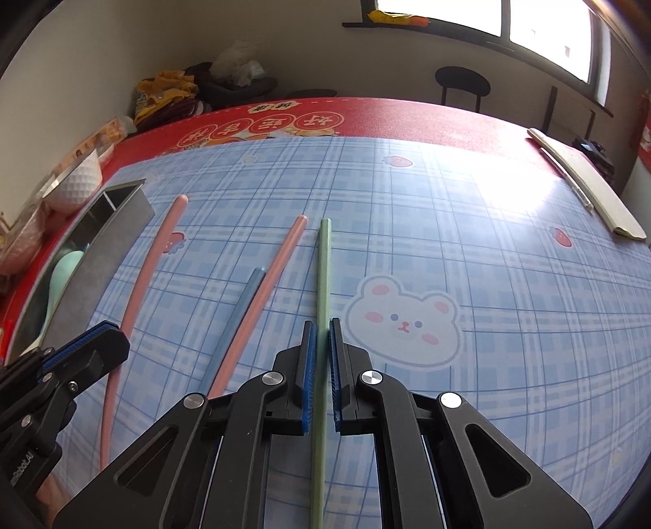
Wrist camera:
Prompt: Determine whether the long pale-green chopstick at [323, 268] is positioned at a distance of less than 10 centimeters from the camera.
Response: No.

Prompt: Assess if point [217, 108] is at a larger distance from the camera than point [213, 195].
Response: Yes.

Prompt: Estimate the camera's range to point [326, 323]. Give it in centimetres.
Response: About 12.8 centimeters.

Prompt: Can you tell how far point [498, 341] is from the camera? Give it in centimetres.
Response: About 11.3 centimeters.

